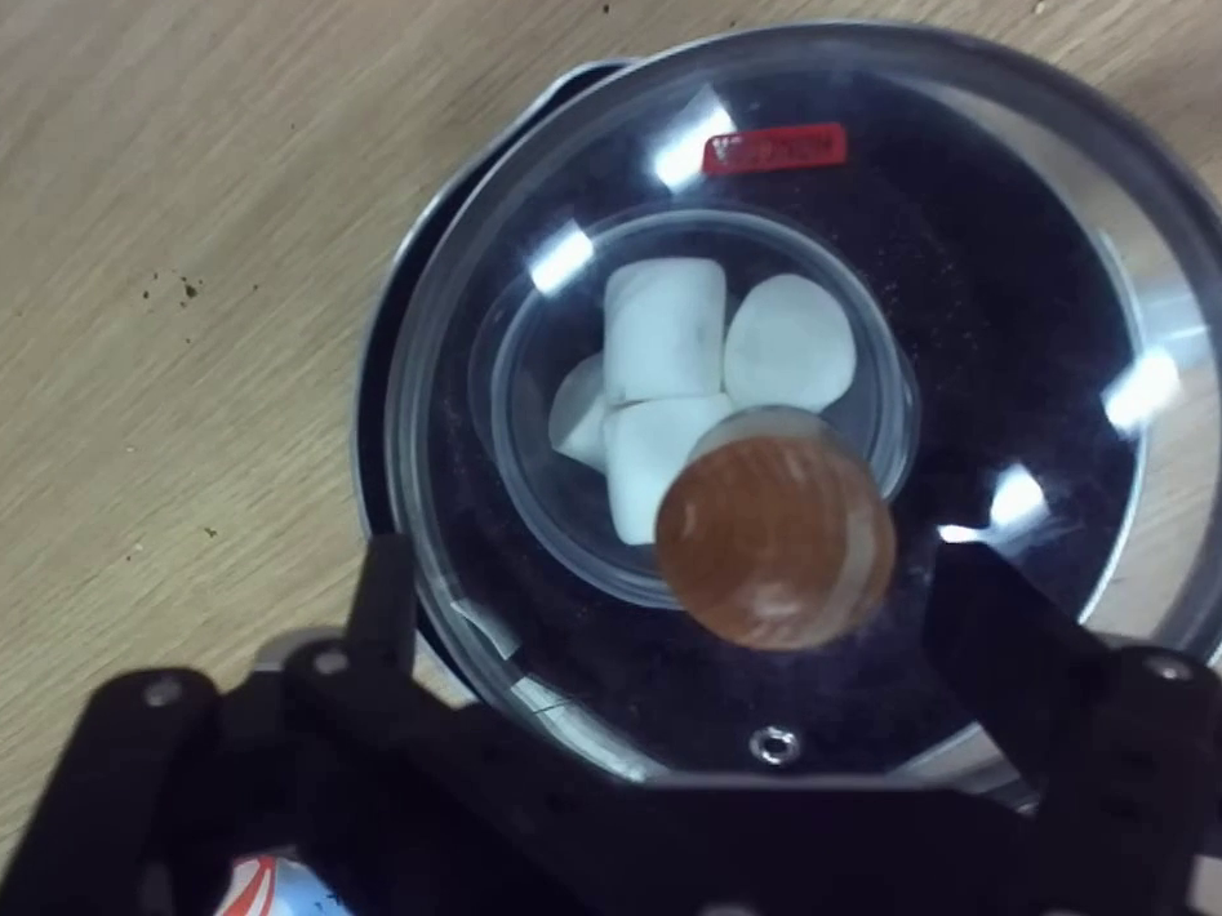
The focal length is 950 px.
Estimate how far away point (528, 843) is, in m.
0.08
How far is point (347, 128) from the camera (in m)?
0.28
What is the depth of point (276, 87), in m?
0.28
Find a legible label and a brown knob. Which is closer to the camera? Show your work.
Legible label: at (791, 146), depth ≈ 18.0 cm
Brown knob: at (814, 582), depth ≈ 15.2 cm
Compare the depths: 15.2 < 18.0
Closer: brown knob
